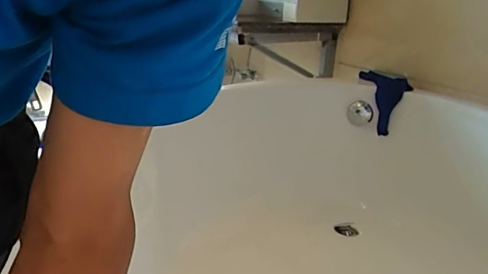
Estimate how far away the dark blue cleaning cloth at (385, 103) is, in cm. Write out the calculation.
Edge pixels: (383, 75), (383, 136)
True span ~ 16.4 cm
Span in the image = 136 - 75 = 61 px
Focal length ~ 450 px
Distance = focal length * true span / span in the image = 450 * 16.4 / 61 = 121.0 cm
